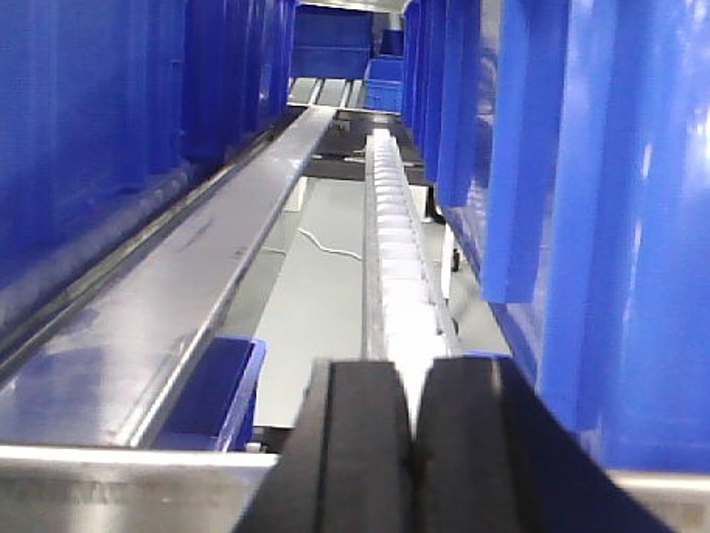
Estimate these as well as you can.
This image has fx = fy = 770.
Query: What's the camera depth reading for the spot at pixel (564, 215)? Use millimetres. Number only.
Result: 199
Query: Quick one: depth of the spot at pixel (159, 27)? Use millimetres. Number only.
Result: 484
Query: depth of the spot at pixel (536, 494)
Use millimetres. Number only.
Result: 78
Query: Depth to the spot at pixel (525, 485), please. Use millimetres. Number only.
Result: 79
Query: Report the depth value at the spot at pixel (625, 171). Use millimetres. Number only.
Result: 182
